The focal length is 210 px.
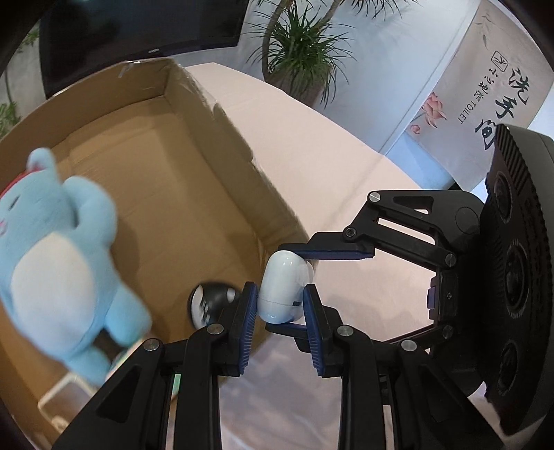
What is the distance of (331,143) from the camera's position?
1.491 ft

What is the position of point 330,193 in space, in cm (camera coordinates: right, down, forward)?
(9.5, -6.9, 35.8)

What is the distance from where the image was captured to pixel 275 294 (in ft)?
0.388

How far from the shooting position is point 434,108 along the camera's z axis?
1.046 metres

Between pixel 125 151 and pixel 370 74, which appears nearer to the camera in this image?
pixel 125 151

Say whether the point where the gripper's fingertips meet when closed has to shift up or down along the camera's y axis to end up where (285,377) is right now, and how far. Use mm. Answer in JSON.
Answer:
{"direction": "down", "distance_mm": 125}

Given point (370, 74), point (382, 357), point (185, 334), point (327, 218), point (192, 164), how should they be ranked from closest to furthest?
1. point (382, 357)
2. point (185, 334)
3. point (192, 164)
4. point (327, 218)
5. point (370, 74)

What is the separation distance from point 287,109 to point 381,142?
146.4 centimetres

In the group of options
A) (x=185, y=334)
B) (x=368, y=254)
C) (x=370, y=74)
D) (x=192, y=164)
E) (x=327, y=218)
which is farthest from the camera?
(x=370, y=74)

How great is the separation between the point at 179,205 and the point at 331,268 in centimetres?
20.7

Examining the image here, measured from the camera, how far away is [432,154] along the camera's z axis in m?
1.319

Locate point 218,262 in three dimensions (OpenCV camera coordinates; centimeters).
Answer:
(-5.8, 3.0, 21.0)

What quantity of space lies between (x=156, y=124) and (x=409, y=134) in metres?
1.841

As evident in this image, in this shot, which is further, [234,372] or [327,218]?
[327,218]

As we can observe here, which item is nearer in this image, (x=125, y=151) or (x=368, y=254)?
(x=368, y=254)

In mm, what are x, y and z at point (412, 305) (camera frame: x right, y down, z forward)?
(233, 122, 291)

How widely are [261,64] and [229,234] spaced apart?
1476 millimetres

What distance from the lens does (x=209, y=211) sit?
0.714ft

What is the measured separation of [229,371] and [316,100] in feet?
5.840

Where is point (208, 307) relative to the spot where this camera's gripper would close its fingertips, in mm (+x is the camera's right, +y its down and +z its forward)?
(-59, 30, 41)

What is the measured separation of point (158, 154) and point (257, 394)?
0.283m

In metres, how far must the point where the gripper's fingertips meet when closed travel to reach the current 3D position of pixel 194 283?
0.101

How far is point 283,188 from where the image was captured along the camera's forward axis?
0.330m

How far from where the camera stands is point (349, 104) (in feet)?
4.640

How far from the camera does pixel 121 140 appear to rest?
0.586 ft

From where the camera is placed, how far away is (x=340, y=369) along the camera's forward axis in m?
0.065

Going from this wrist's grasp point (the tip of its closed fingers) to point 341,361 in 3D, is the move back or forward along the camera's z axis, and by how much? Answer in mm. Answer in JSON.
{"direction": "back", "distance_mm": 66}
